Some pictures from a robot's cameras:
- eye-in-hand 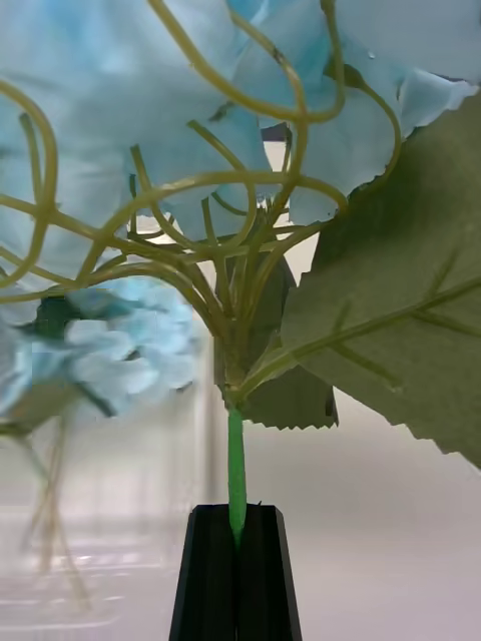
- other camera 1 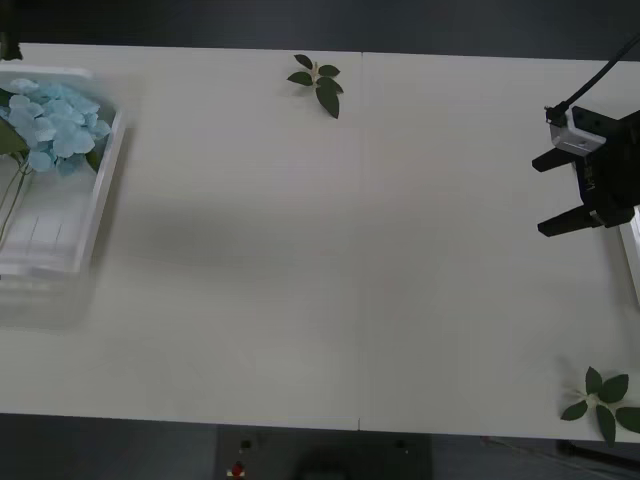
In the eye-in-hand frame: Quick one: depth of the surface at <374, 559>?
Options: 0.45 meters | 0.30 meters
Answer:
0.45 meters
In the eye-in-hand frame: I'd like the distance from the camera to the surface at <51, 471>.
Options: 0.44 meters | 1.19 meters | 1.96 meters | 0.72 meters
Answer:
0.44 meters
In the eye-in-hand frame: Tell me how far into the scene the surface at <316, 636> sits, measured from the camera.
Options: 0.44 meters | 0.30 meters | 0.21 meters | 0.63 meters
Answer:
0.44 meters
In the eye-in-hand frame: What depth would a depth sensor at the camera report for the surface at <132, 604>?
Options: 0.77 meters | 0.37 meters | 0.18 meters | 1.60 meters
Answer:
0.37 meters
